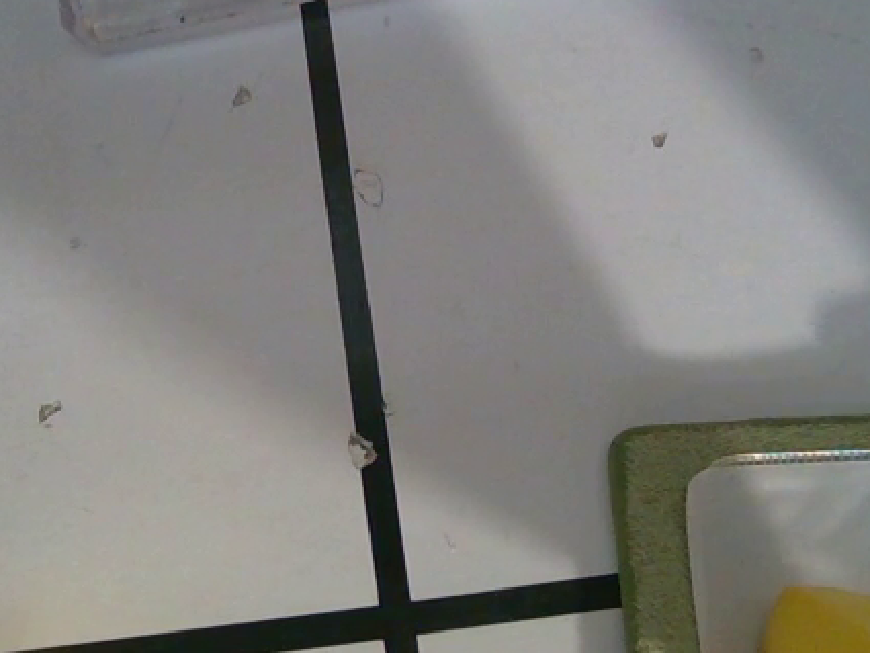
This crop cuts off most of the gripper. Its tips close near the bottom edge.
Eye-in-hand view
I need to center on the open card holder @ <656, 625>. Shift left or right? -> right
